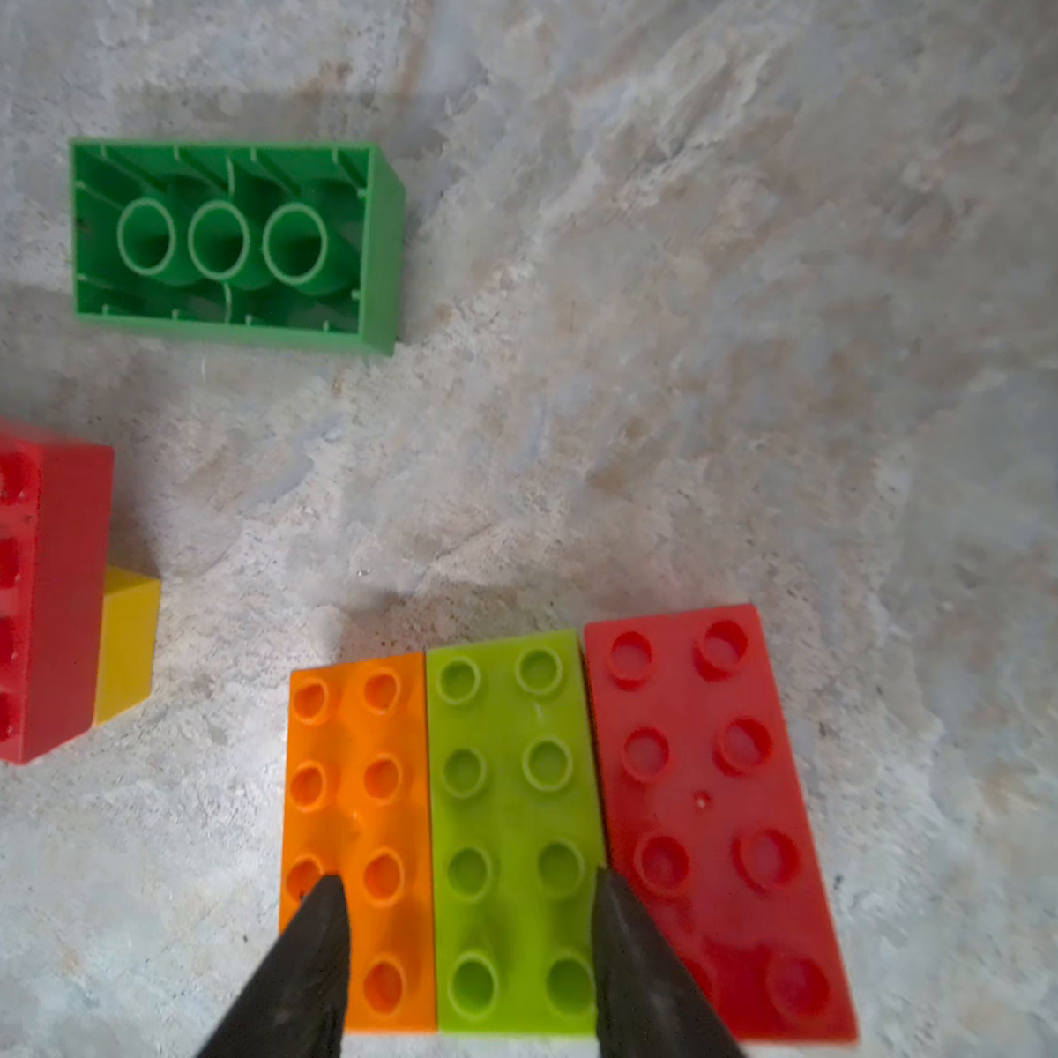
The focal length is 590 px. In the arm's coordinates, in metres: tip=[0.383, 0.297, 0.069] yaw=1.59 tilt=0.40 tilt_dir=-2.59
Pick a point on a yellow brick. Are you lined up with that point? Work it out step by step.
Yellow brick: at (128, 641)
Where the gripper would land: (476, 863)
Gap right in the image ≈ -0.097 m
Gap up in the image ≈ 0.024 m
Image right, in the arm's axes = (cos(yaw), sin(yaw)) = (cos(1.59), sin(1.59)) = (-0.019, 1.000)
Image up, in the arm's axes = (-sin(yaw), cos(yaw)) = (-1.000, -0.019)
Move = gap right × image right + gap up × image up = -0.097 × (-0.019, 1.000) + 0.024 × (-1.000, -0.019) = (-0.022, -0.097) m
Goal = tip + move = (0.383, 0.297) + (-0.022, -0.097) = (0.361, 0.200) m
Distance to move = √((-0.022)² + (-0.097)²) = 0.099 m
Lined up (within 0.02 m)? 0.099 ≥ 0.02, so no
